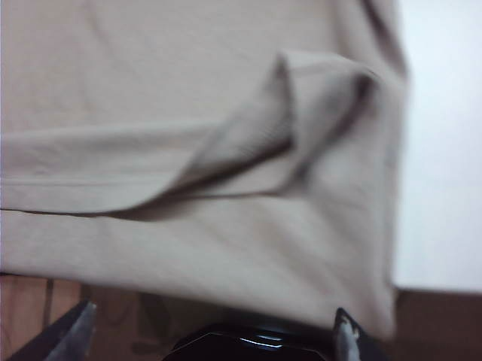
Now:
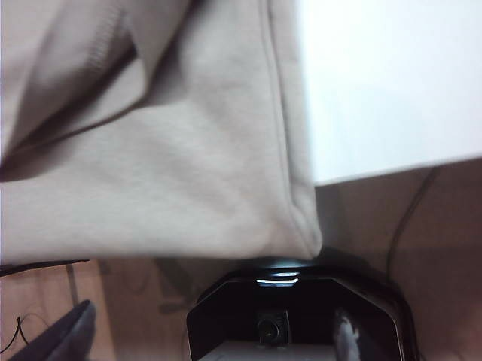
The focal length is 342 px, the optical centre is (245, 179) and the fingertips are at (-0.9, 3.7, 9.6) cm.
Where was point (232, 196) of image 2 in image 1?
[331, 280]
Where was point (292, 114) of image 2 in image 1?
[392, 235]
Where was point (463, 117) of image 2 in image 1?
out of view
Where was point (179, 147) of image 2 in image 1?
[291, 233]
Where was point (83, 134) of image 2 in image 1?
[207, 201]
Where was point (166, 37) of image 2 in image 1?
[308, 152]
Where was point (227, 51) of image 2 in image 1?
[352, 180]
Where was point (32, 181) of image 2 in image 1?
[149, 224]
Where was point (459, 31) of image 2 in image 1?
out of view
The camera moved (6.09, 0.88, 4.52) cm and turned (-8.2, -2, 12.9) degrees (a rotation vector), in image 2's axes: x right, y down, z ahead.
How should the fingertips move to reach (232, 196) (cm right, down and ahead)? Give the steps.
Match in image 1: (331, 280)
Lens distortion: small
Without the rotation = (331, 280) rotated by (8.2, 2, -12.9) degrees = (356, 207)
Parallax in x = 356 − 232 = 124 px
Pixels from centre = 356 − 245 = 111 px
Depth = (focal length × move right − pixels from centre × move ahead) / parallax = (342 × 6.09 − 111 × 4.52) / 124 = (2082.78 − 501.72) / 124 = 1581.06 / 124 = 12.8 cm
Right of the camera = (x − centre x) × depth / focal length = (232 − 245) × 12.8 / 342 = -0.5 cm
Down from the camera = (y − centre y) × depth / focal length = (196 − 179) × 12.8 / 342 = 0.6 cm
Offset = (right, down, depth) − fingertips = (-0.5, 0.6, 12.8) − (-0.9, 3.7, 9.6) = (0.4, -3.1, 3.2) cm
If I closed now, would that point be between the fingertips? no
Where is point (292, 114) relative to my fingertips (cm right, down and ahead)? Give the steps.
Match in image 1: (392, 235)
Lens distortion: small
Without the rotation = (392, 235) rotated by (8.2, 2, -12.9) degrees = (409, 151)
Parallax in x = 409 − 292 = 117 px
Pixels from centre = 409 − 245 = 164 px
Depth = (focal length × move right − pixels from centre × move ahead) / parallax = (342 × 6.09 − 164 × 4.52) / 117 = (2082.78 − 741.28) / 117 = 1341.5 / 117 = 11.5 cm
Right of the camera = (x − centre x) × depth / focal length = (292 − 245) × 11.5 / 342 = 1.6 cm
Down from the camera = (y − centre y) × depth / focal length = (114 − 179) × 11.5 / 342 = -2.2 cm
Offset = (right, down, depth) − fingertips = (1.6, -2.2, 11.5) − (-0.9, 3.7, 9.6) = (2.5, -5.9, 1.9) cm
If I closed now, would that point be between the fingertips? no
